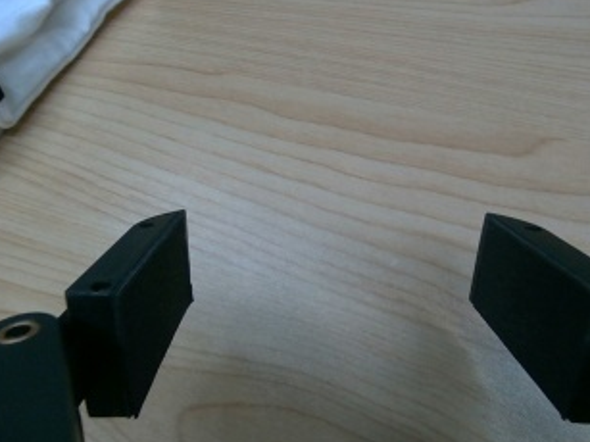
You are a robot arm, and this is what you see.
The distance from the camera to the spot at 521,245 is 8.0 centimetres.
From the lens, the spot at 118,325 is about 6.5 centimetres away.
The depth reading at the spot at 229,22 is 21.0 centimetres.
